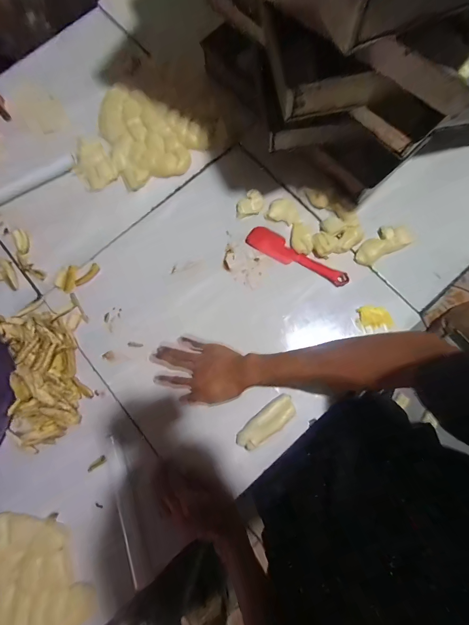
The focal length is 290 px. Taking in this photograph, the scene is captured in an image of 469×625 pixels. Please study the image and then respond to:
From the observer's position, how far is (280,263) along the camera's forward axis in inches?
21.15

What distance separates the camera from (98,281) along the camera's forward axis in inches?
21.46

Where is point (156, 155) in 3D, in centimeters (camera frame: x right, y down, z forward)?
(-15.5, -31.4, 58.0)

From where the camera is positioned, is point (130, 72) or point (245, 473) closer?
point (245, 473)

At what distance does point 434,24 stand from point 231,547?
0.683 meters

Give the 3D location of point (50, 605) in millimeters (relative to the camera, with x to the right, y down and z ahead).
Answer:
(-272, 434, 429)

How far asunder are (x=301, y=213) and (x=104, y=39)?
61.5 centimetres

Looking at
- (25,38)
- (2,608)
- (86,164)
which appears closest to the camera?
(2,608)

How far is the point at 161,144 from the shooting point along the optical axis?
579mm

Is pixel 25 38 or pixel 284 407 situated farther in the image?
pixel 25 38

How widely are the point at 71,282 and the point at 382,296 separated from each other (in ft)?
1.874

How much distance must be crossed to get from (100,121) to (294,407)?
2.236ft

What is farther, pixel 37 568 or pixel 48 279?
pixel 48 279

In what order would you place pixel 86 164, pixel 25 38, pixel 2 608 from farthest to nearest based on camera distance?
1. pixel 25 38
2. pixel 86 164
3. pixel 2 608

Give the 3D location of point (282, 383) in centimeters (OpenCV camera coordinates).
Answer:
(8.1, 11.7, 48.3)

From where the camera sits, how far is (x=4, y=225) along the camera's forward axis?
1.870 ft

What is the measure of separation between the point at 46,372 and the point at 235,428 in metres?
0.329

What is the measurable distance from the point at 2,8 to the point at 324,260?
112.2cm

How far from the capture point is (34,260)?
560 millimetres

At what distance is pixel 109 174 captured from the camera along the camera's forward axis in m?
0.580

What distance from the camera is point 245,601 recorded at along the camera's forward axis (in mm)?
390

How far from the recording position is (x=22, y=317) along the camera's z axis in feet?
1.751

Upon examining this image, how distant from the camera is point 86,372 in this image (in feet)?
1.674
